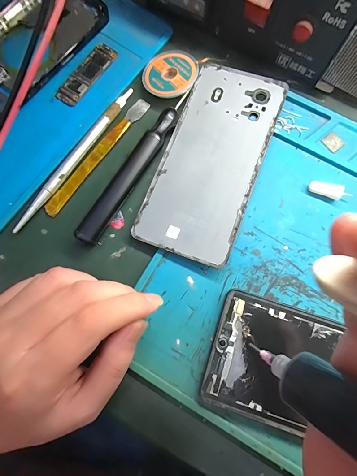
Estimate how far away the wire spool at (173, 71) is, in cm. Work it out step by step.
Opposite edges: (142, 73), (198, 73)
Real size across the line of sight ≈ 4.5 cm
Apparent size = 198 − 142 = 56 px
Focal length ≈ 280 px
Distance from the camera = focal length × real size ÷ apparent size = 280 × 4.5 ÷ 56 = 22.5 cm
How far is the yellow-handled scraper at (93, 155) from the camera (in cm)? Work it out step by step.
Opposite edges: (144, 101), (47, 214)
Real size across the line of sight ≈ 11.9 cm
Apparent size = √((144 − 47)² + (214 − 101)²) = 149 px
Distance from the camera = focal length × real size ÷ apparent size = 280 × 11.9 ÷ 149 = 22.4 cm
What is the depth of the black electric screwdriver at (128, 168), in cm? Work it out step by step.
Opposite edges: (189, 90), (81, 241)
Real size across the line of sight ≈ 14.1 cm
Apparent size = √((189 − 81)² + (241 − 90)²) = 186 px
Distance from the camera = focal length × real size ÷ apparent size = 280 × 14.1 ÷ 186 = 21.2 cm
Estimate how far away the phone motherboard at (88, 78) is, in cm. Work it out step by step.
Opposite edges: (109, 47), (62, 102)
Real size across the line of sight ≈ 6.0 cm
Apparent size = √((109 − 62)² + (102 − 47)²) = 72 px
Distance from the camera = focal length × real size ÷ apparent size = 280 × 6.0 ÷ 72 = 23.3 cm
